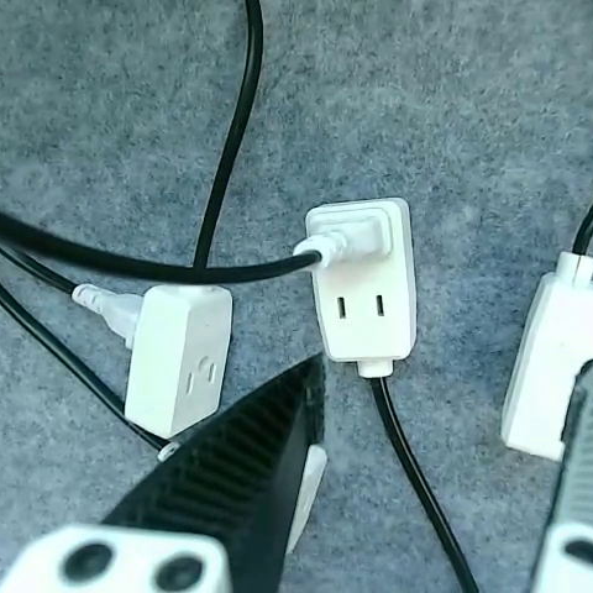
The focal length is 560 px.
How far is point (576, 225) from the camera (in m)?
0.164
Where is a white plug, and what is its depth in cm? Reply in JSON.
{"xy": [570, 328], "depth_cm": 14.5}
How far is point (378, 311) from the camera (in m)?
0.163
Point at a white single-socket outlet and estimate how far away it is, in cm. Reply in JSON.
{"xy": [183, 332], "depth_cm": 17.0}
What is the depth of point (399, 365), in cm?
18.6
